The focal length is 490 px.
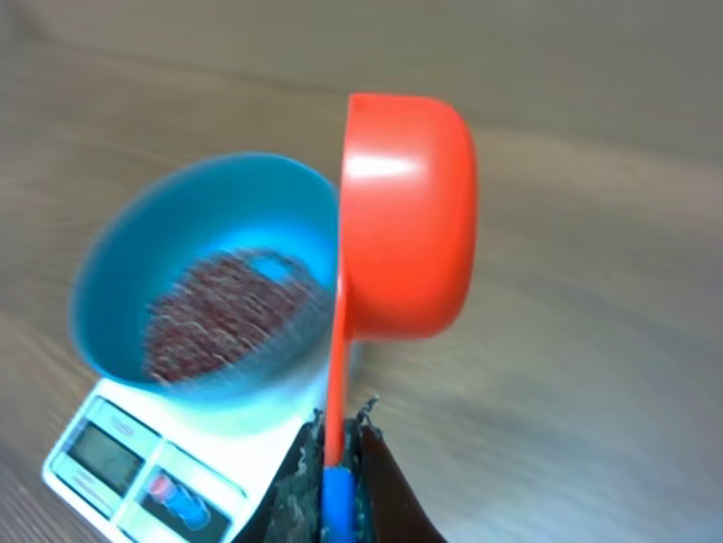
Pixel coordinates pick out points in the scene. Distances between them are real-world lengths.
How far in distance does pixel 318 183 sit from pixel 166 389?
0.145m

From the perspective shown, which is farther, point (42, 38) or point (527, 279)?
point (42, 38)

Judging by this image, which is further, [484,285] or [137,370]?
[484,285]

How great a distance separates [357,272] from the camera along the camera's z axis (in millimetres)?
97

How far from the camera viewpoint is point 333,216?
0.300 m

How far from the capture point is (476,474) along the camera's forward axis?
0.912ft

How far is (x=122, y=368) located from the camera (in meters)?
0.272

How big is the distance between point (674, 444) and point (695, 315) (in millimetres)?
86

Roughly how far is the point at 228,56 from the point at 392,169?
1.918ft

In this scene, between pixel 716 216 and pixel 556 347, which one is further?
pixel 716 216

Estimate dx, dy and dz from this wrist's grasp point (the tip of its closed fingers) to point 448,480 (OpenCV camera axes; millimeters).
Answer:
(51, 84, 184)

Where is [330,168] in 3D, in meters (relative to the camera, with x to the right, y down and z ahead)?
(-0.030, -0.098, 0.465)

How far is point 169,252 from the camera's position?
346 mm

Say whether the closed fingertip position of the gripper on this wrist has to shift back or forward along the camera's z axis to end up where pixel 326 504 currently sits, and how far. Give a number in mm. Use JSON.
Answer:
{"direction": "back", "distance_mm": 30}

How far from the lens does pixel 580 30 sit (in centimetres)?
36.1

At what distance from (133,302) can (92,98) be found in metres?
0.473

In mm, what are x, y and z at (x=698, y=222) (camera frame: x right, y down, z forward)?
(236, -34, 346)

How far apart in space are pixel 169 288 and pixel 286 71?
330 mm

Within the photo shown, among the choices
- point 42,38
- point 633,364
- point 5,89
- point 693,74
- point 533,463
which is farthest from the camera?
point 42,38

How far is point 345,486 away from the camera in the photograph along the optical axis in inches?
2.73

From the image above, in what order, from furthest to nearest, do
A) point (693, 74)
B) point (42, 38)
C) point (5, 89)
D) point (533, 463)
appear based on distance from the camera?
point (42, 38) → point (5, 89) → point (693, 74) → point (533, 463)

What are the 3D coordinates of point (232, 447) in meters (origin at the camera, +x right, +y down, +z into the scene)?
(-0.078, 0.106, 0.293)

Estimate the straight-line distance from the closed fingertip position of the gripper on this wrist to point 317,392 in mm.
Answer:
214

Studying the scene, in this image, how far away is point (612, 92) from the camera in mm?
383

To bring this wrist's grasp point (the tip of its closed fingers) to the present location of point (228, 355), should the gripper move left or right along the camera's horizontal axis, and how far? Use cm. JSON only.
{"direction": "left", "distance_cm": 7.8}

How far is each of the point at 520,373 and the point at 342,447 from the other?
0.254m

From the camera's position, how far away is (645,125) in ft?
1.278
